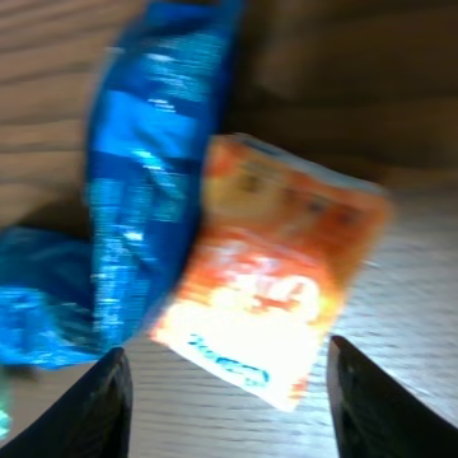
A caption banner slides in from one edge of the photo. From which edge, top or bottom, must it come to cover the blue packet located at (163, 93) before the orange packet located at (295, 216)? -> top
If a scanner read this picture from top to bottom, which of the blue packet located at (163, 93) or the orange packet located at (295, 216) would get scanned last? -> the orange packet
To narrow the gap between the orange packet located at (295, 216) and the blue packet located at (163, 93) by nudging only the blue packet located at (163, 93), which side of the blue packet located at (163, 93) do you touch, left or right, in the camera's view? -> left
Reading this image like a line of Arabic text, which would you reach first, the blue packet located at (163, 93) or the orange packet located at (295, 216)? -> the orange packet
